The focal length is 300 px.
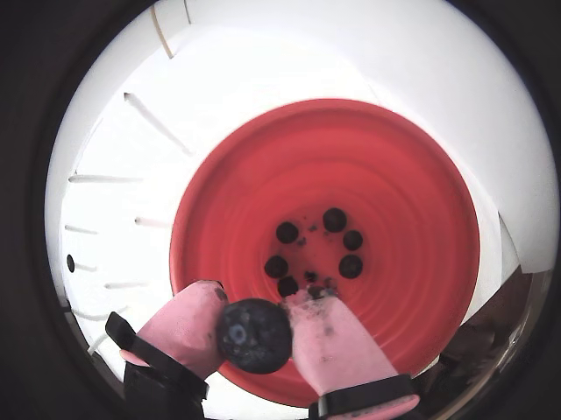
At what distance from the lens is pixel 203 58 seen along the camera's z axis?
0.570 ft

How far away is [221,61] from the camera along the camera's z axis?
0.174 metres

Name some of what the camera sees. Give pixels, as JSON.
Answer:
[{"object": "red cup", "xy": [394, 174]}]

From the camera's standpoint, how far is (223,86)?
0.175 meters

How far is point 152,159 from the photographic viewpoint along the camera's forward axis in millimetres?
178
